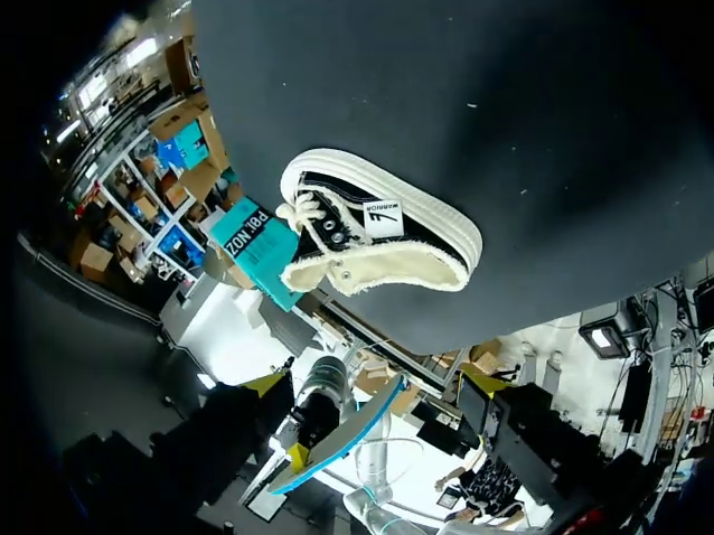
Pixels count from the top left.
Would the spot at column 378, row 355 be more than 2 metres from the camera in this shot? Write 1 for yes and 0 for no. 0
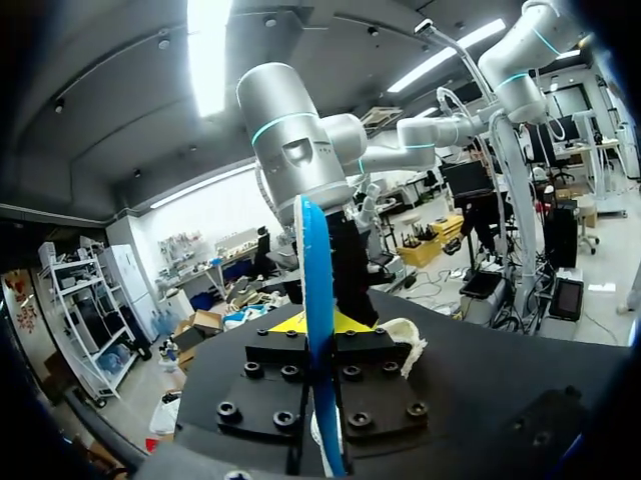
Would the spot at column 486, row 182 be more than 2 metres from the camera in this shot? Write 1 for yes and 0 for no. 0
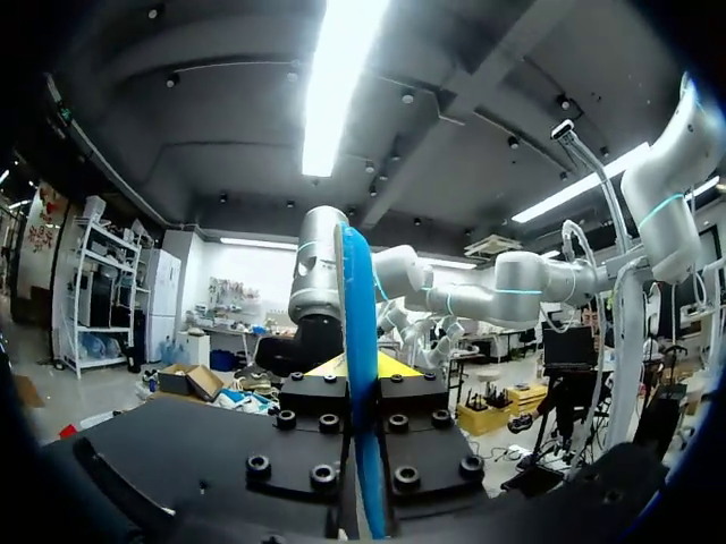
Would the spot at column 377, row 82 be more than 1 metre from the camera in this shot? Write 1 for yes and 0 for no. 1
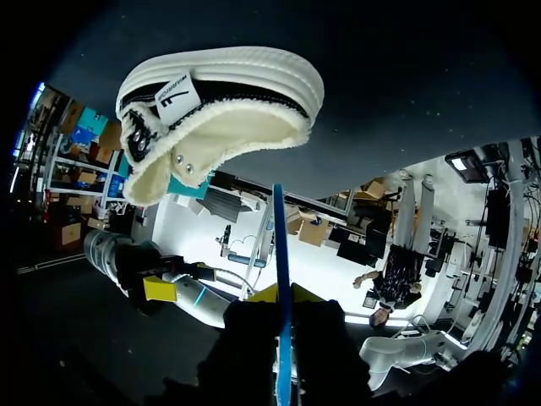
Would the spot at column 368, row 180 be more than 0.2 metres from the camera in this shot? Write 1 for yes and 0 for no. 1
